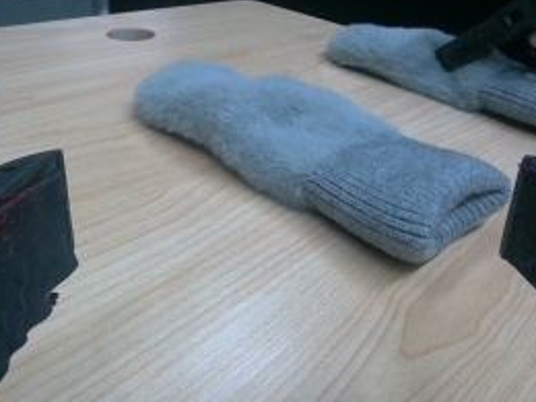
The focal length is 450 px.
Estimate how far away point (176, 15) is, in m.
0.551
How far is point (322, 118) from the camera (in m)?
0.258
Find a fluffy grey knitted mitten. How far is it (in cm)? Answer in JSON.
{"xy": [405, 190], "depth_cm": 18.7}
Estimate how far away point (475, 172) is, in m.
0.198
